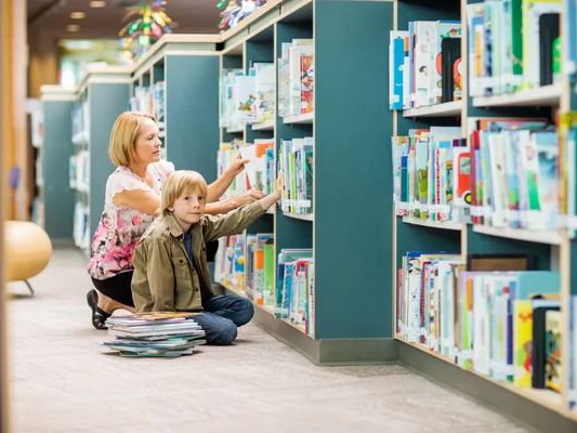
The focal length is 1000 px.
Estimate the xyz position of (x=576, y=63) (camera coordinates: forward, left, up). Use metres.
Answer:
(2.70, -0.78, 0.41)

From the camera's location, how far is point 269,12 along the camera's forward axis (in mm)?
5110

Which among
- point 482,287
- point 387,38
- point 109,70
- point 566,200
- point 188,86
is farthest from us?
point 109,70

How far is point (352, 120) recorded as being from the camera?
4.08 m

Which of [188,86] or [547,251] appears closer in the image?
[547,251]

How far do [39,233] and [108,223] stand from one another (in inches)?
67.6

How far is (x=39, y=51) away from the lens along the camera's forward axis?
672 inches

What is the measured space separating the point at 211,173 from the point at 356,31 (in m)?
2.62

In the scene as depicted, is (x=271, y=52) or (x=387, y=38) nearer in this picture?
(x=387, y=38)

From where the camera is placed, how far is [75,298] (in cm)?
675

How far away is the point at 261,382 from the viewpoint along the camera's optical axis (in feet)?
12.5

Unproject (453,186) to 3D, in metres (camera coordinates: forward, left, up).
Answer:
(3.55, -0.59, 0.11)

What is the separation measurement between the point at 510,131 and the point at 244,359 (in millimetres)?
1718

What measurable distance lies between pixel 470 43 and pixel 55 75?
14.9 m

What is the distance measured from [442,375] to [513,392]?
0.62m

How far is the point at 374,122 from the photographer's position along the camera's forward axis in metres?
4.10

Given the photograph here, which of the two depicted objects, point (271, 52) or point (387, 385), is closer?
point (387, 385)

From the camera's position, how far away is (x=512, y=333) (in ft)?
10.2

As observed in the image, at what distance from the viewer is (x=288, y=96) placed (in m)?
4.76

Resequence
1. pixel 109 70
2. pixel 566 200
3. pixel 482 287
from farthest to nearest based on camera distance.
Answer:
pixel 109 70
pixel 482 287
pixel 566 200

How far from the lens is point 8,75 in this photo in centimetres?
226

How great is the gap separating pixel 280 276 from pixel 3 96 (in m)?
2.68

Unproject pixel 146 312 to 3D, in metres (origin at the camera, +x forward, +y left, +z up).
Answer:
(4.73, 0.67, -0.45)
